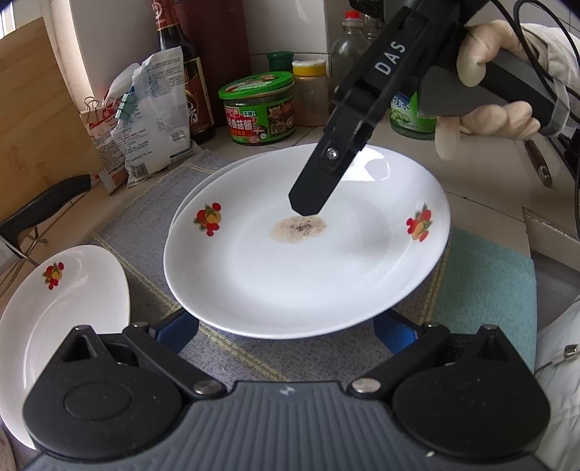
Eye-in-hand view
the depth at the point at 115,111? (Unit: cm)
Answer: 28.5
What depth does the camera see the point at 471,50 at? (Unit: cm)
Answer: 9.5
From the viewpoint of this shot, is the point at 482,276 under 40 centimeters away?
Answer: yes
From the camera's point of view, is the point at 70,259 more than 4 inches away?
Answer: yes
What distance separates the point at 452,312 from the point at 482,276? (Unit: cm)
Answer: 4.7
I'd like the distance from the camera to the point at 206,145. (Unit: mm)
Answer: 359
